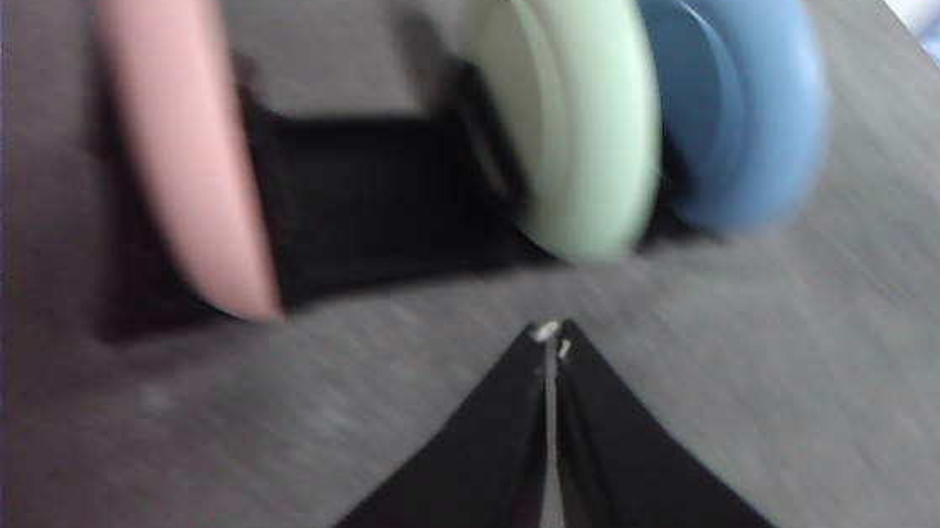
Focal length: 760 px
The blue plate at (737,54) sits 27cm from the gripper's fingertips.
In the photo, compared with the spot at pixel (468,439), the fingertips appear higher.
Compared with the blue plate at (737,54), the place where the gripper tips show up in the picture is lower.
